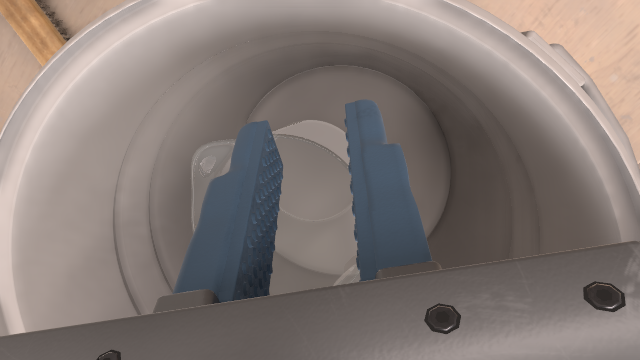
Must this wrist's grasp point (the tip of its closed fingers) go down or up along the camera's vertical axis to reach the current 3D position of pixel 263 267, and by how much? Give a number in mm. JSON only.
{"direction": "down", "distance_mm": 37}

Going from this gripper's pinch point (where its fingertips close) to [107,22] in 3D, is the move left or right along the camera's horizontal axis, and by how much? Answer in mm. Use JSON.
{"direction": "left", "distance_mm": 76}

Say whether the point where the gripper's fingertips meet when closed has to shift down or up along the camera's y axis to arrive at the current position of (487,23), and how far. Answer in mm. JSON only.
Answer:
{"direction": "up", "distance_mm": 38}

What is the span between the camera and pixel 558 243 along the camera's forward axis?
21.9 centimetres

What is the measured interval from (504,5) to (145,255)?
0.34 m

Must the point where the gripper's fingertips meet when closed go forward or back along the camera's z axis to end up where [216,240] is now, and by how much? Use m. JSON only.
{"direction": "back", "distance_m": 0.049}

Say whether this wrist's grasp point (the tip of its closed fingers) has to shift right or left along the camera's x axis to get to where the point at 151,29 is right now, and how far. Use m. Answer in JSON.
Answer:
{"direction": "left", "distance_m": 0.063}

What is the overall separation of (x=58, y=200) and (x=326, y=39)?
0.16m

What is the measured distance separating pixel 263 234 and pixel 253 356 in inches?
2.29

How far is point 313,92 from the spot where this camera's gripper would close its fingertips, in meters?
0.26

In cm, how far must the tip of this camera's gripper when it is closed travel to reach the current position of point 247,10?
6.7

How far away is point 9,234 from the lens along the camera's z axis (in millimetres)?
201

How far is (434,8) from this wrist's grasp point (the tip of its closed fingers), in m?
0.06

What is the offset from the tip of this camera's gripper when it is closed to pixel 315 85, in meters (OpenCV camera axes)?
(-0.002, -0.071, 0.253)

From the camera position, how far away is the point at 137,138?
0.26 m

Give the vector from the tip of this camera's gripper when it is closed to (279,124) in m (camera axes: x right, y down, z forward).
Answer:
(-0.035, -0.037, 0.266)

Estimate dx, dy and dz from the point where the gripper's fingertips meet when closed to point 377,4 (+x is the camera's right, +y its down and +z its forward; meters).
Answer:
(0.023, -0.049, 0.010)

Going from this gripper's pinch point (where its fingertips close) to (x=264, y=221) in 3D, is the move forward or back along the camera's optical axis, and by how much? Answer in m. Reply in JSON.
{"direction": "back", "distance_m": 0.033}

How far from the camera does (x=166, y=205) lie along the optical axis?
322 mm

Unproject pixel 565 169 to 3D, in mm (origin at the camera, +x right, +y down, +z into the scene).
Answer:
(102, -4, 187)
